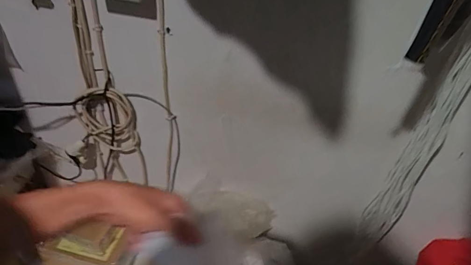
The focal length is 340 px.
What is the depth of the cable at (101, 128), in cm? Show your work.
Edges: (75, 114), (136, 114)
True size ≈ 18.8 cm
Size in the image = 136 - 75 = 61 px
Depth = focal length · true size / size in the image = 340 · 18.8 / 61 = 104.8 cm
